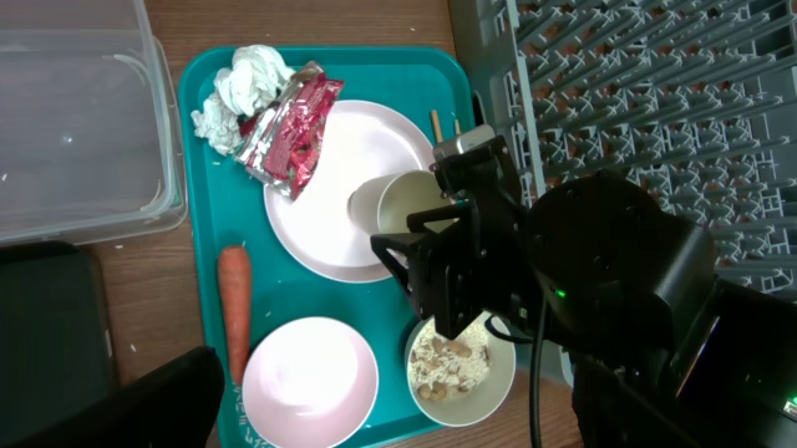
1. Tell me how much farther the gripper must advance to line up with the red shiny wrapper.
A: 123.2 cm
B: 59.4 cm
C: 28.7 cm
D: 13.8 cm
C: 28.7 cm
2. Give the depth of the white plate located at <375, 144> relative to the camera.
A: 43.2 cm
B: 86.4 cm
A: 43.2 cm
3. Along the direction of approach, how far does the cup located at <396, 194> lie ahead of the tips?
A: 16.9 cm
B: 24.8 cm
B: 24.8 cm
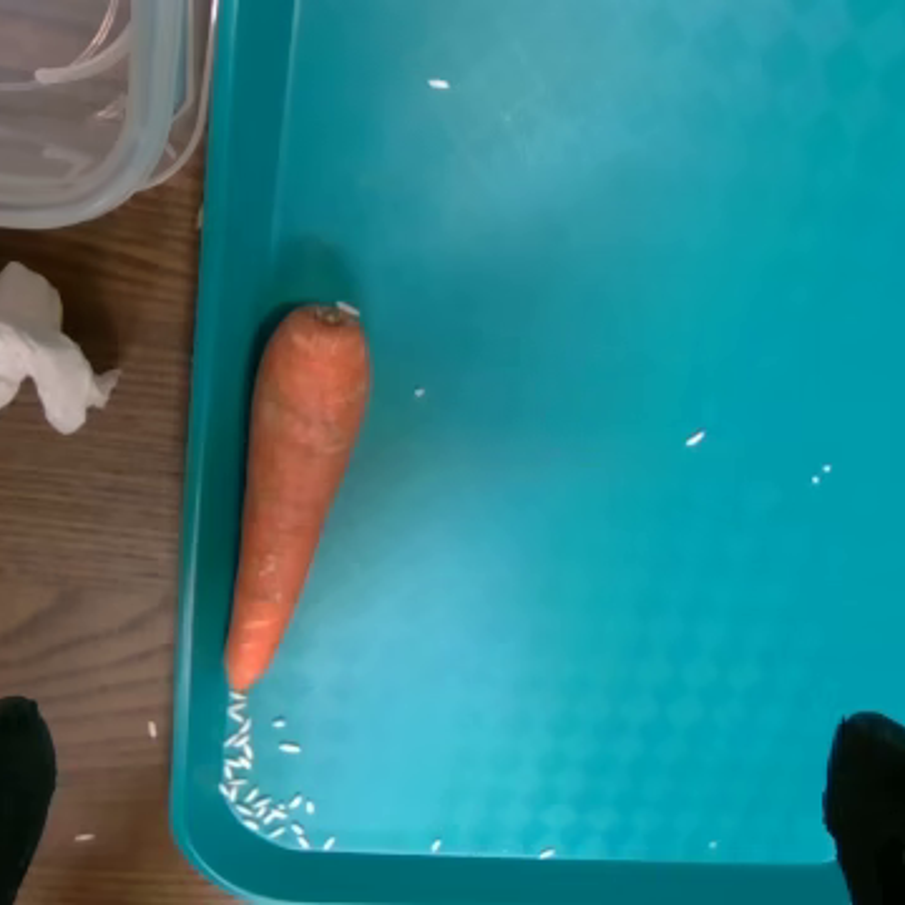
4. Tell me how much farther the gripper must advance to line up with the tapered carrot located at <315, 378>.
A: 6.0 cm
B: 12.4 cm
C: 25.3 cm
B: 12.4 cm
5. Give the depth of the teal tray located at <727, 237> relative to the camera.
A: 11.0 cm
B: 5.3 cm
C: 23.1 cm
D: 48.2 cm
C: 23.1 cm
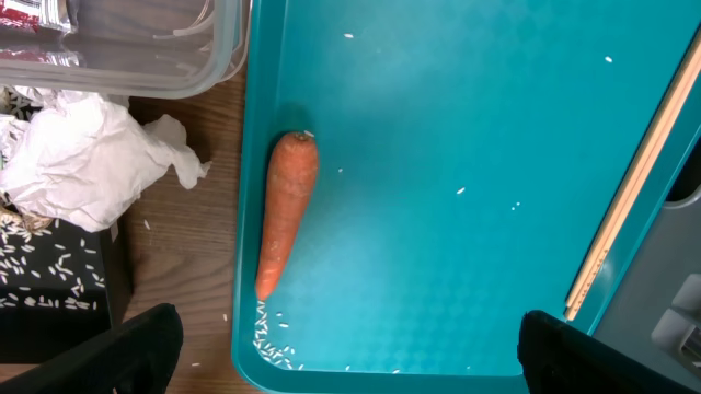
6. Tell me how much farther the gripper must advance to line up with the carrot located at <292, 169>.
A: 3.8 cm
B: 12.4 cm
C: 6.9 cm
B: 12.4 cm
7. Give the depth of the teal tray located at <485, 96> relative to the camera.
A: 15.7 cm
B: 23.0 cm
B: 23.0 cm
